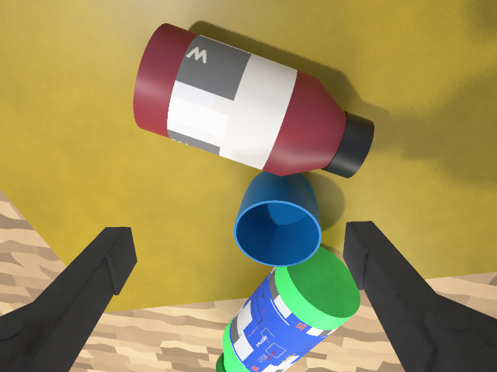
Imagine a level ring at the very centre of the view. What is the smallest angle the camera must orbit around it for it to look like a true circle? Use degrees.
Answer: 34 degrees
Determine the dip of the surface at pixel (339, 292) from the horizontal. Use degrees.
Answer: 90 degrees
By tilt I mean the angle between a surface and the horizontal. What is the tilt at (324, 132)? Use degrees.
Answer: 40 degrees
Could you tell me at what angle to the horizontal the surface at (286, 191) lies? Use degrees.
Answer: 89 degrees
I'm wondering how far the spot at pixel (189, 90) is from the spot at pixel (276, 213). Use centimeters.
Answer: 11.0 cm
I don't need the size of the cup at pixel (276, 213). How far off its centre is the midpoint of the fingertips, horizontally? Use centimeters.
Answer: 4.8 cm
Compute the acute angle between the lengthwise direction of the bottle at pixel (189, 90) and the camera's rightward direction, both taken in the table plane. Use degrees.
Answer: 17 degrees
